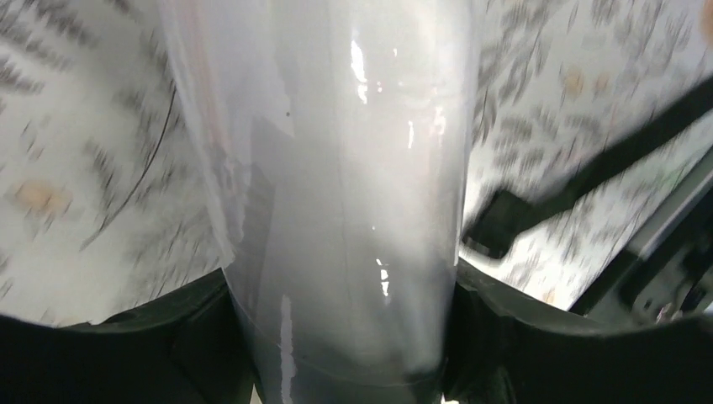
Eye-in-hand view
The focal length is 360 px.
**Question:** What's the camera's distance to point x=635, y=187?
(A) 22 centimetres
(B) 84 centimetres
(C) 34 centimetres
(D) 54 centimetres
**Answer:** (A) 22 centimetres

**Question:** What's the camera's distance to point x=74, y=50?
(A) 13 centimetres
(B) 7 centimetres
**Answer:** (A) 13 centimetres

**Question:** What's the camera's distance to point x=654, y=172?
(A) 42 centimetres
(B) 22 centimetres
**Answer:** (B) 22 centimetres

**Question:** What's the camera's distance to point x=645, y=117?
(A) 21 centimetres
(B) 43 centimetres
**Answer:** (A) 21 centimetres

**Question:** What's the camera's distance to point x=646, y=65?
(A) 39 centimetres
(B) 20 centimetres
**Answer:** (B) 20 centimetres

**Question:** What's the camera's distance to point x=170, y=67?
(A) 14 centimetres
(B) 25 centimetres
**Answer:** (A) 14 centimetres

**Question:** Not the pixel distance, the real one: how far is point x=667, y=344 from point x=74, y=50?
(A) 9 centimetres
(B) 35 centimetres
(C) 67 centimetres
(D) 18 centimetres
**Answer:** (D) 18 centimetres

**Question:** How far back from the lens is point x=667, y=344?
(A) 8 centimetres
(B) 4 centimetres
**Answer:** (B) 4 centimetres

